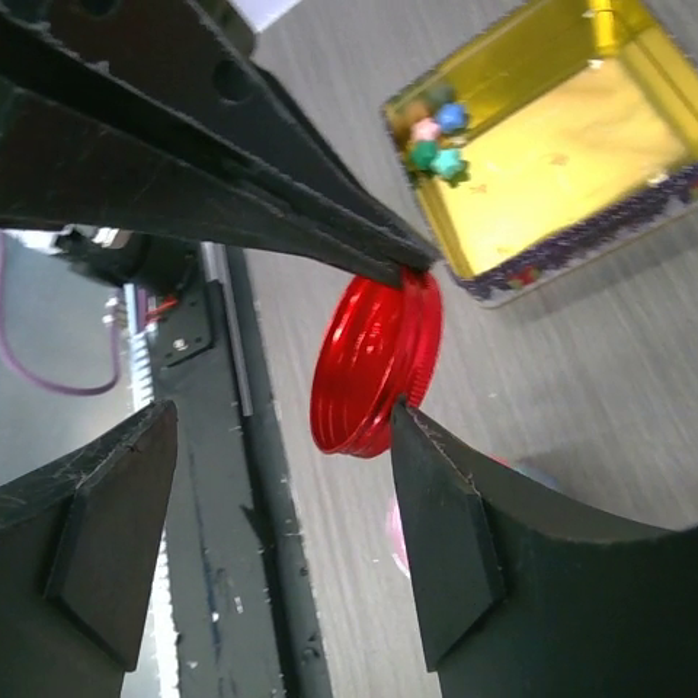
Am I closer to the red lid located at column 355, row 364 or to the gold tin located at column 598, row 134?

Closer one's the red lid.

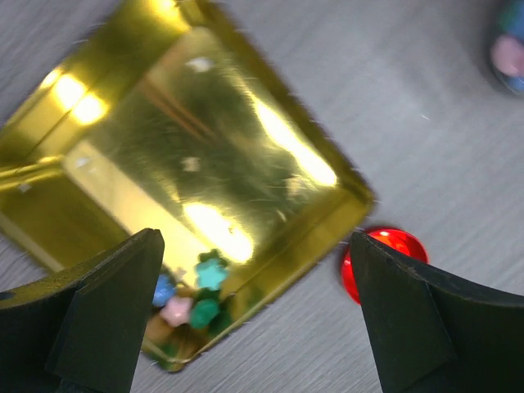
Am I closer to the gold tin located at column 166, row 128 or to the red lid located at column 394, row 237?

Closer one's the gold tin.

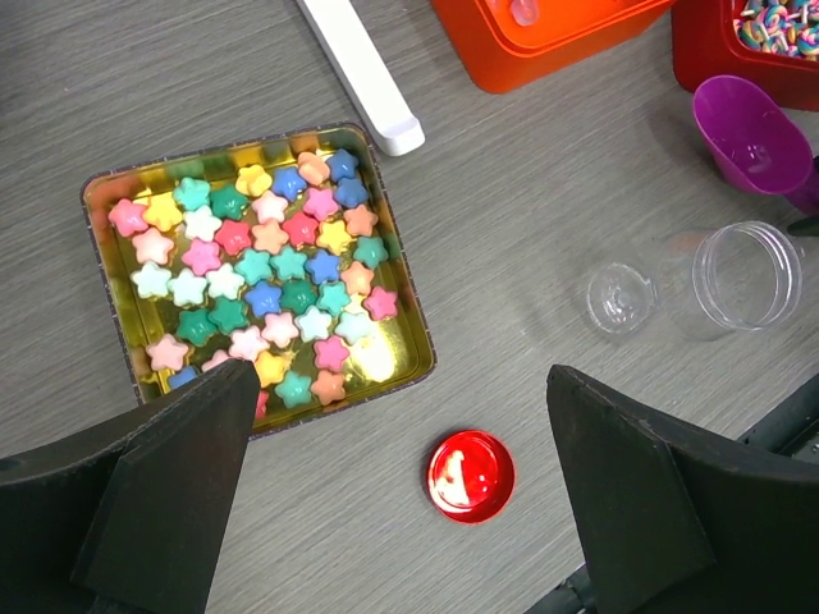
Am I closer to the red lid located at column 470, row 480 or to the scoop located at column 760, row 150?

Closer one's the red lid.

